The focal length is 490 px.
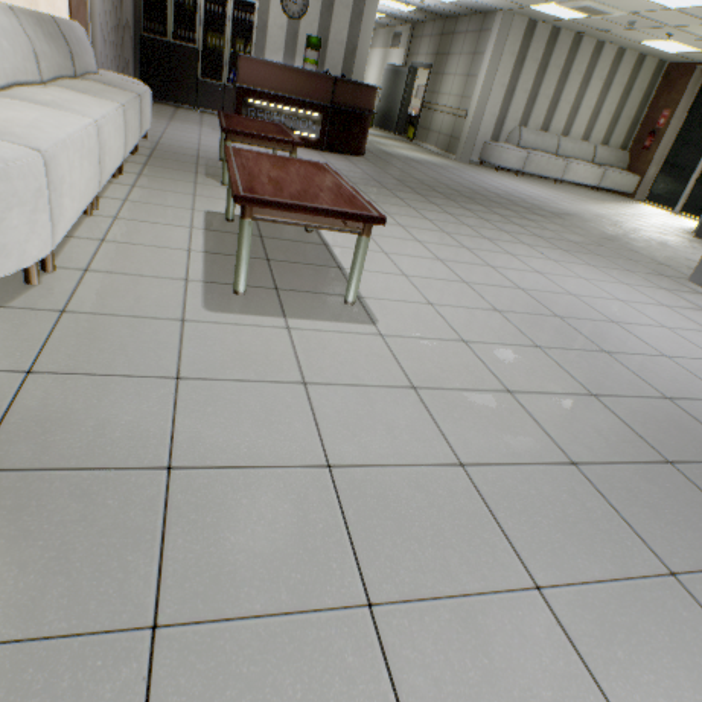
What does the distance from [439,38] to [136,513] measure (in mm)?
16761

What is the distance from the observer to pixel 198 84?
10.3m

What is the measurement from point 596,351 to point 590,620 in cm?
209

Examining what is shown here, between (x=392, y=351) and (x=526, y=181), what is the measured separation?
1107 centimetres

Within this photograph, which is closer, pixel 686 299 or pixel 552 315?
pixel 552 315

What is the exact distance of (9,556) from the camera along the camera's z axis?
43.5 inches

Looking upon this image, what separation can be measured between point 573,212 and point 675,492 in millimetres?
7912

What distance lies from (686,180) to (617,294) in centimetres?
1089

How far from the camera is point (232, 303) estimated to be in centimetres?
256

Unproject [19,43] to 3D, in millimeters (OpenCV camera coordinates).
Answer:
(-2370, -2186, 3529)

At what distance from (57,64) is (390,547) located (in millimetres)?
5034

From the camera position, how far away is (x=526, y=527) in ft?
5.07

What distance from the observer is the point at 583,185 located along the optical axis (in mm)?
14282

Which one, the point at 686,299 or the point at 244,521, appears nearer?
the point at 244,521

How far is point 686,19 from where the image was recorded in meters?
8.93

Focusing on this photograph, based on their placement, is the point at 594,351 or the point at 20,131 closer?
the point at 20,131

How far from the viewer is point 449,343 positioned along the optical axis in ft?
8.82

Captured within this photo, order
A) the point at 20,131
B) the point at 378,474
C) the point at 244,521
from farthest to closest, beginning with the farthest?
the point at 20,131 → the point at 378,474 → the point at 244,521

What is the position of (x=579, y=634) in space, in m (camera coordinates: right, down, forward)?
(0.59, 0.73, 1.24)

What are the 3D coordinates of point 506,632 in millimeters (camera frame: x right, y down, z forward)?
(389, 709, 1201)

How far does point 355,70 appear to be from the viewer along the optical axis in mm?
11395

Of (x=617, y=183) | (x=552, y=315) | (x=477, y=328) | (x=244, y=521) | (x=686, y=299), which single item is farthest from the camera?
(x=617, y=183)

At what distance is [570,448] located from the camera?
2007mm
